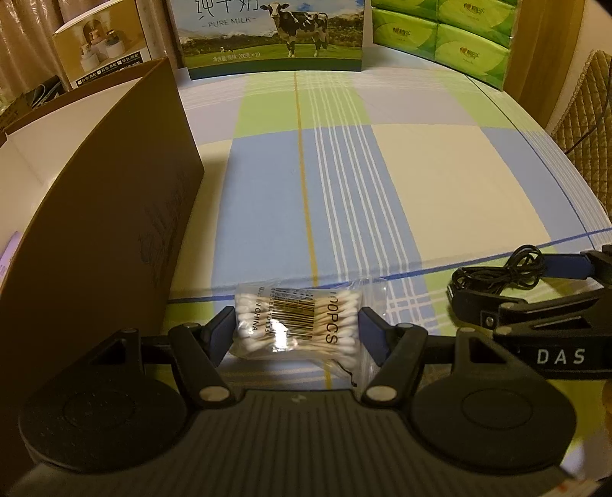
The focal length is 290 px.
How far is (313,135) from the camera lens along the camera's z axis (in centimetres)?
27.2

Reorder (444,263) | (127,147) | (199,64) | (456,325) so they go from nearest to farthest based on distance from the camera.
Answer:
(127,147), (456,325), (444,263), (199,64)

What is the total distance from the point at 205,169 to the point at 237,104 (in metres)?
0.124

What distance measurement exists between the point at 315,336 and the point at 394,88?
34.2 centimetres

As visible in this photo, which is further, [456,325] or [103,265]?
[456,325]

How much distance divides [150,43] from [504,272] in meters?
0.486

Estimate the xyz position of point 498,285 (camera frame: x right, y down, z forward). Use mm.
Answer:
(135, 30, 158)

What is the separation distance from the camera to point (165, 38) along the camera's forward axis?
31.8 cm

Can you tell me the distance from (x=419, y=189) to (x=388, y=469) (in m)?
0.224

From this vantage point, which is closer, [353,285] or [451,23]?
[353,285]

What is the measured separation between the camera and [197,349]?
79 mm

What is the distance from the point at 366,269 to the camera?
0.187 metres

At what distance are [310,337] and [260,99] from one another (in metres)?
0.296

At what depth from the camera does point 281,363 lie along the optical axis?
156 millimetres

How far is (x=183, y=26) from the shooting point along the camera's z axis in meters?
0.306

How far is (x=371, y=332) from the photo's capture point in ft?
0.370

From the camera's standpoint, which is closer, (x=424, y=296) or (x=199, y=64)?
(x=424, y=296)

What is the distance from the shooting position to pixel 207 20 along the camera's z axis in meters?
0.300

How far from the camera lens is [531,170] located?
23.7 cm

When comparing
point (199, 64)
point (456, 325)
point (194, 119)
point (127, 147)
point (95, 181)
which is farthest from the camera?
point (199, 64)

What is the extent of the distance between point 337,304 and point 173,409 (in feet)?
0.345

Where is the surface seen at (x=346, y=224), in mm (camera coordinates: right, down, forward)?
(34, -13, 209)

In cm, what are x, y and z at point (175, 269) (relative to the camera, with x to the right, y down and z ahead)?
(-9.2, 2.1, 19.5)
